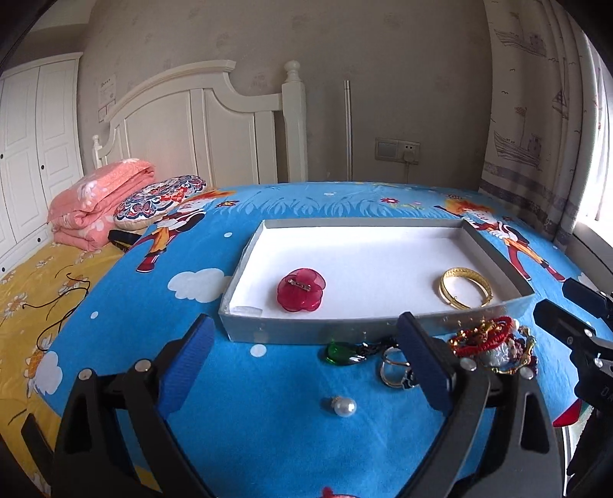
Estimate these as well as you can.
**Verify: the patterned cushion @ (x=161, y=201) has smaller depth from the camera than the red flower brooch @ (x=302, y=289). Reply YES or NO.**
NO

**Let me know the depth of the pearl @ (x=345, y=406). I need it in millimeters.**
120 mm

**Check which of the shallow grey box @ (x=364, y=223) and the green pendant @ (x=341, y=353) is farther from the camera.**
The shallow grey box

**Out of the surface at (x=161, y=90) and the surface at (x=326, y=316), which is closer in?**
The surface at (x=326, y=316)

